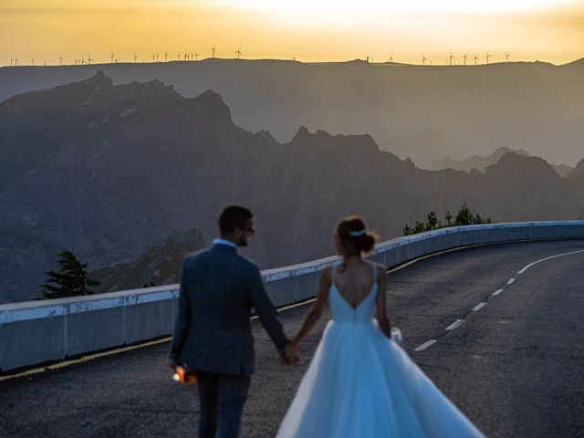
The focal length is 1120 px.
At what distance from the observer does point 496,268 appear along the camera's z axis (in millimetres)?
30703

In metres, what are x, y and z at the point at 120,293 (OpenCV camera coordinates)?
(-2.31, 1.00, 15.10)

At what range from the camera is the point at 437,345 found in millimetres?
15523

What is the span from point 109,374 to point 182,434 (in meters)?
3.36

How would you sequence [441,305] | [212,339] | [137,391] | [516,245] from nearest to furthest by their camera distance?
[212,339], [137,391], [441,305], [516,245]

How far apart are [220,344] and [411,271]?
74.6 ft

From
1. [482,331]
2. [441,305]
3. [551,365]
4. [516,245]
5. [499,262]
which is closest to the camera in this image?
[551,365]

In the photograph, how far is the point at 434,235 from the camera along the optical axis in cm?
3666

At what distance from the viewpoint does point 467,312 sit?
20094 mm

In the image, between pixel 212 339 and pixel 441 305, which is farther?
pixel 441 305

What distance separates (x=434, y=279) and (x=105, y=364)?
14937 millimetres

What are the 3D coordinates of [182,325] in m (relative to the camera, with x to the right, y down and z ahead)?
(-0.69, 0.67, 7.06)

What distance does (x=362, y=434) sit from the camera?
7.11m

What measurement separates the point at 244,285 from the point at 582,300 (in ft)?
55.4

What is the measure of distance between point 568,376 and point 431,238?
2315cm

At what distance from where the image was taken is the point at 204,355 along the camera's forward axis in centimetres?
690

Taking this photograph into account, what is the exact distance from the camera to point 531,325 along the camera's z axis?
59.8 ft

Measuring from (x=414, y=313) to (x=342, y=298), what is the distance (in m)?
12.6

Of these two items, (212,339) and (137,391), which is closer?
(212,339)

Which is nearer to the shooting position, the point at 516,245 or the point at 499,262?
the point at 499,262

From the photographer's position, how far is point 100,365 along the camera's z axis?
13.2 metres

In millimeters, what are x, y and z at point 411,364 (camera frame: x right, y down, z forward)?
(819, 994, 7648)

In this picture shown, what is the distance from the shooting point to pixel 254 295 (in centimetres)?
687
